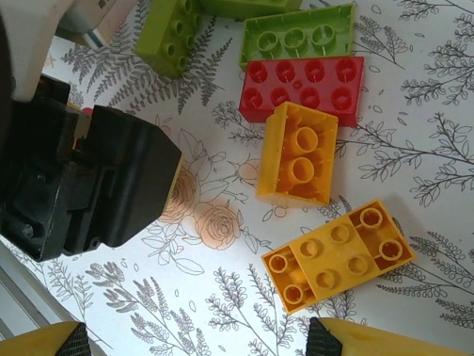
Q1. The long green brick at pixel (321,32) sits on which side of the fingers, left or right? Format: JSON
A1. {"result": "right"}

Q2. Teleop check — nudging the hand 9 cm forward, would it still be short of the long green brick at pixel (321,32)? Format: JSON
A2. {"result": true}

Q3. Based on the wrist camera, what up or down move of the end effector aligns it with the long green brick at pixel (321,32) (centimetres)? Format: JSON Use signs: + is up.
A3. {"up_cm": 6.8}

